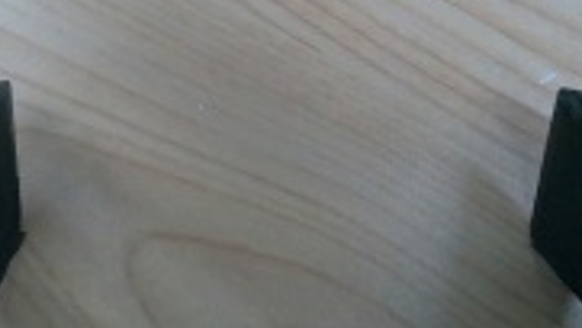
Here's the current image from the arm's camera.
(1) Estimate the camera's range to the spot at (551, 91).
Solution: 11.9 cm
(2) How much distance lies between the spot at (287, 1) and the spot at (249, 181), point to point?
Solution: 3.4 cm
(3) Camera-to-spot at (245, 155) range?
Solution: 10.8 cm
